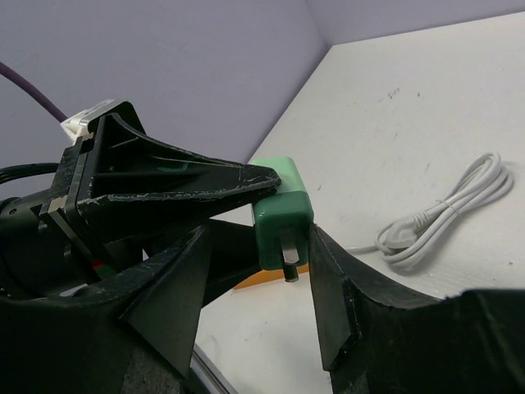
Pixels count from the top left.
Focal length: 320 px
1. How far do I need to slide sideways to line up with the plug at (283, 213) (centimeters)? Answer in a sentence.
To line the gripper up with the plug at (283, 213), it needs to move 1.2cm to the right.
